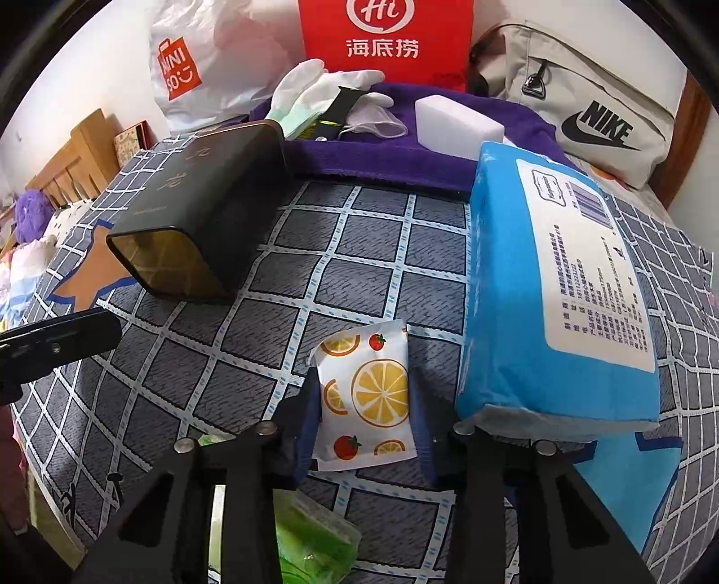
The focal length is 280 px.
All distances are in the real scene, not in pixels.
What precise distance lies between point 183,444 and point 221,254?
95 millimetres

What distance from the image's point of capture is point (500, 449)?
2.55 inches

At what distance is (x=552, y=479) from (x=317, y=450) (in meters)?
0.087

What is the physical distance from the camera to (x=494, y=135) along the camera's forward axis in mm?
161

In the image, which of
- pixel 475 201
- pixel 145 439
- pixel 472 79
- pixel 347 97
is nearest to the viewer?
pixel 145 439

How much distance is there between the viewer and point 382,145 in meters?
0.168

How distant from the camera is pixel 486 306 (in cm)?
8.8

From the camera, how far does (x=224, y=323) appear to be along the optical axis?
0.456 ft

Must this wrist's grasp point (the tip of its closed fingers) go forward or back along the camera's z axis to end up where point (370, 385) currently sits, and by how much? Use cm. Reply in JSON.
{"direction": "back", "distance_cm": 2.1}

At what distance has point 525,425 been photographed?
7.1cm

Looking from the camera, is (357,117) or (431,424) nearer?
(431,424)

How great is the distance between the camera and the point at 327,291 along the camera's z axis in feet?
0.485

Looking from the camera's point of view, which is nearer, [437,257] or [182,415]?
[182,415]

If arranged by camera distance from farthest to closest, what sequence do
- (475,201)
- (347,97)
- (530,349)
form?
1. (347,97)
2. (475,201)
3. (530,349)

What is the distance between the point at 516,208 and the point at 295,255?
0.124 m

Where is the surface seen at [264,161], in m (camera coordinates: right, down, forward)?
(-0.063, -0.091, 0.148)

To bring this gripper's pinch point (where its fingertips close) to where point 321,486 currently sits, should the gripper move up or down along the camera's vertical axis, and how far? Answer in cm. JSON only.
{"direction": "down", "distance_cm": 3.8}

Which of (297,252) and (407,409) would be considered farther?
(297,252)

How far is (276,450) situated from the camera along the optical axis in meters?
0.070

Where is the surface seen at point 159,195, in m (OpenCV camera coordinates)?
(-0.112, -0.060, 0.111)

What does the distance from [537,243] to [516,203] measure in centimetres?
2.5

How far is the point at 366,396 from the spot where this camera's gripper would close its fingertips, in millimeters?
22

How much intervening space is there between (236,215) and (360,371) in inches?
4.10

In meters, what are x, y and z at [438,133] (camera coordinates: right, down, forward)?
(0.062, -0.147, 0.197)

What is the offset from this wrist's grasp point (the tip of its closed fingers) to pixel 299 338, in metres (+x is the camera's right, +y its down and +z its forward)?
(-0.034, -0.020, 0.005)

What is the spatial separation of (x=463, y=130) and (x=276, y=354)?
0.202m

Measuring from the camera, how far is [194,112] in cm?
28.1
